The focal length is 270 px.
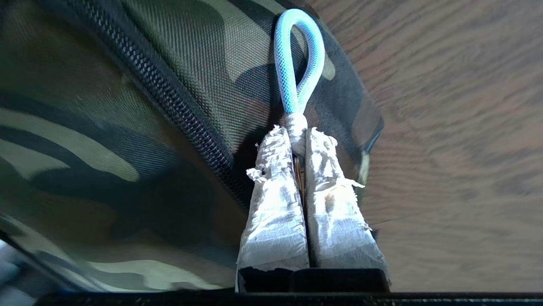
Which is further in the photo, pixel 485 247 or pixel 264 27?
pixel 485 247

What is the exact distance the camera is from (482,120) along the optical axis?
0.712 feet

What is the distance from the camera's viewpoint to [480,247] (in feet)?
0.949

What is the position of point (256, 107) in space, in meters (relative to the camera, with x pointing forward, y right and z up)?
(0.124, -0.007, 0.022)

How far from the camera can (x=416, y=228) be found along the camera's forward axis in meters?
0.308

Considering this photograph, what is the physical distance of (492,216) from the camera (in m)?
0.263

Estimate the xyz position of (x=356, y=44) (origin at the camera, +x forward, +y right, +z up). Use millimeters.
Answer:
(219, 67, 89)

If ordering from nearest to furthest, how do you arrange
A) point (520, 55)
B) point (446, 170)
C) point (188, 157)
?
point (188, 157)
point (520, 55)
point (446, 170)

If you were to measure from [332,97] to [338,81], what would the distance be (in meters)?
0.012

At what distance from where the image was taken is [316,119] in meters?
0.159

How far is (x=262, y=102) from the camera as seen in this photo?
0.127 m

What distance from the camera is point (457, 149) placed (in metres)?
0.239

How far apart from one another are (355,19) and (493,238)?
25.7 cm

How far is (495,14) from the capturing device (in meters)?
0.177

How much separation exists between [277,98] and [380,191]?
213mm

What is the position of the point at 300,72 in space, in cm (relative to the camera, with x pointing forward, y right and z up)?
(14.4, 1.4, 4.3)

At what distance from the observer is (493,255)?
0.289 m

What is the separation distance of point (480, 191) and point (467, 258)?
10.0 centimetres

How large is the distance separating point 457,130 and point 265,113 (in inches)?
7.45

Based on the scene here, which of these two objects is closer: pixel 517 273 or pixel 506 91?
pixel 506 91

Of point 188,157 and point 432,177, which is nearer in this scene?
point 188,157

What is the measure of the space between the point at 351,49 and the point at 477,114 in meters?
0.112

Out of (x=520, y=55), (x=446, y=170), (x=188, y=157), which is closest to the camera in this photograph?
(x=188, y=157)
